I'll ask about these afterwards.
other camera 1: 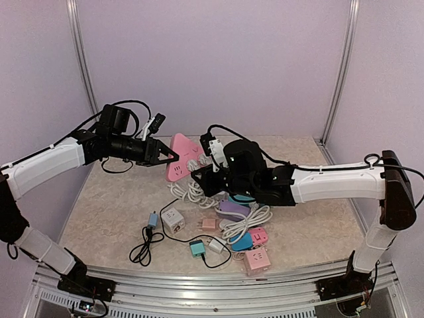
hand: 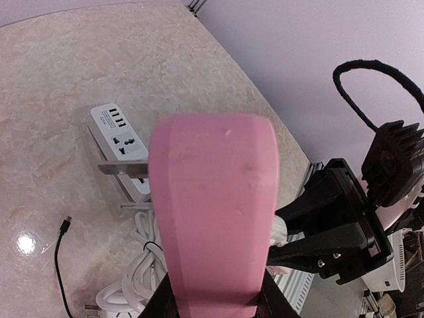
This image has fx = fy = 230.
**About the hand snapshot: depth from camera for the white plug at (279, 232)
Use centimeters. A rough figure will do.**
~14 cm

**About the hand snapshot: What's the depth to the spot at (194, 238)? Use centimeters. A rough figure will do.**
~6 cm

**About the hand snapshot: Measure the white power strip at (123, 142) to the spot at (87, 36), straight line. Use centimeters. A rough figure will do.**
~27 cm

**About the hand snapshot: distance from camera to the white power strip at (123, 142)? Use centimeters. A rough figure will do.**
~32 cm

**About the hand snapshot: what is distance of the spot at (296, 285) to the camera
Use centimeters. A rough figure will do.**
~47 cm

